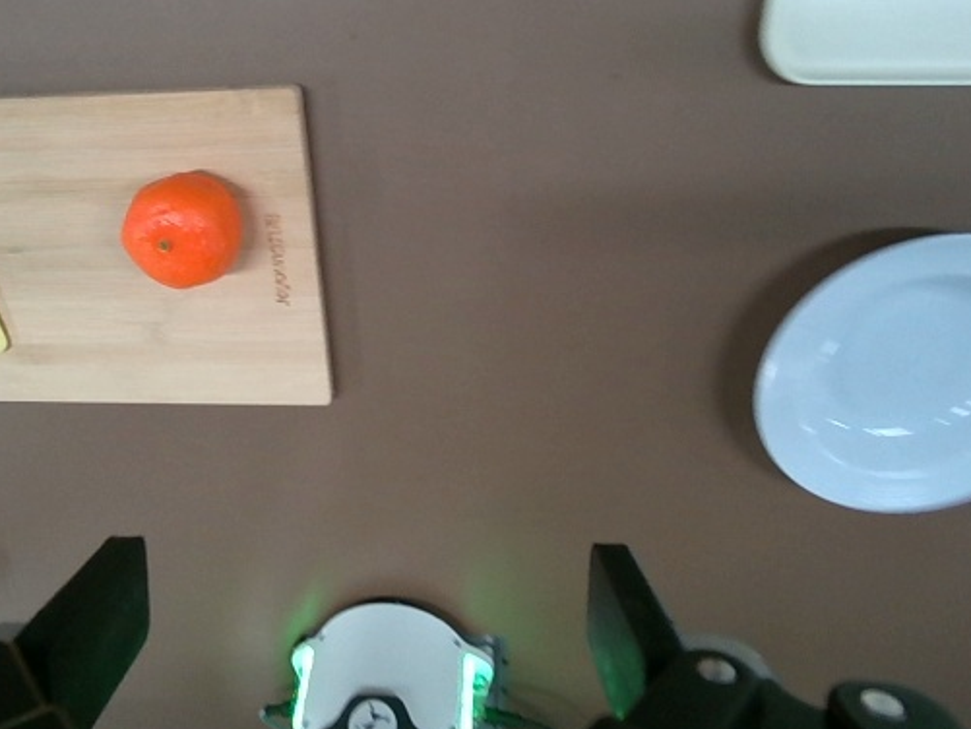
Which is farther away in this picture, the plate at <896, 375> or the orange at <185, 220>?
plate
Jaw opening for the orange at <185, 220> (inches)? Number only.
2.9
